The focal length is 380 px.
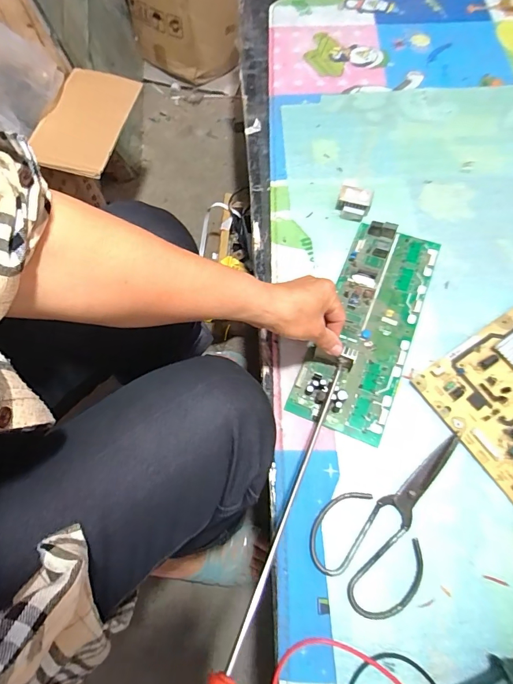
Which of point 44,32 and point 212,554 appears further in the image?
point 44,32

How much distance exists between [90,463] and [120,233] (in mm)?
177

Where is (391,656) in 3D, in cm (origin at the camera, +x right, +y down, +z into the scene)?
(12.4, 28.7, 34.6)

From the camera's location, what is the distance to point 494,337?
1.491 ft

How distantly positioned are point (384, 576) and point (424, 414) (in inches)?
6.70

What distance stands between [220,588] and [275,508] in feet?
1.033

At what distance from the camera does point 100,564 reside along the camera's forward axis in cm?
27.8

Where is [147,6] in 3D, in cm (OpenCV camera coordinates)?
(-29.2, -90.0, 101.6)

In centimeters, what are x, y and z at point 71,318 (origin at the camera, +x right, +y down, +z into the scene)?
(-14.8, -1.9, 30.2)

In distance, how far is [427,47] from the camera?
0.720 metres

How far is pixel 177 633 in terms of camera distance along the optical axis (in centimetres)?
59.5

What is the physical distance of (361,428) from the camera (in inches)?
16.76

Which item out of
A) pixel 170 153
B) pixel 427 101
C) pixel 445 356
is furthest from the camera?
pixel 170 153

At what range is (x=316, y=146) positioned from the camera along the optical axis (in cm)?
61.6

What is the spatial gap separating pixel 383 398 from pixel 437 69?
0.644 metres

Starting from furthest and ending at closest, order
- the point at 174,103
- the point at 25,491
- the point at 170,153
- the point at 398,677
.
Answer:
the point at 174,103 → the point at 170,153 → the point at 398,677 → the point at 25,491

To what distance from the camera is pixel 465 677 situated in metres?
0.338

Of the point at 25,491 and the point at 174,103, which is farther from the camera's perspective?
the point at 174,103

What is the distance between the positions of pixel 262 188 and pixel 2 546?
54.7 centimetres

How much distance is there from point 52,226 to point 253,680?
2.210ft

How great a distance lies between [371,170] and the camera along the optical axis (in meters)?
0.593

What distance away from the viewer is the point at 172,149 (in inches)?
40.88
